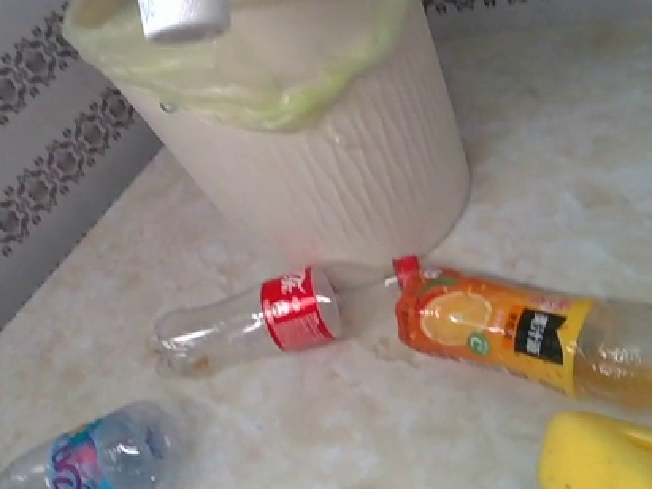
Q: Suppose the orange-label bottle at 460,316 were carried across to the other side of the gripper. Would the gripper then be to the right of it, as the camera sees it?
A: Yes
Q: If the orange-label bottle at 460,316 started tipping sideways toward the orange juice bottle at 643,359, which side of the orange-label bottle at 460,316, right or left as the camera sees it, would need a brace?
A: Right
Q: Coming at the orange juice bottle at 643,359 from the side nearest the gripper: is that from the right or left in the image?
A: Left
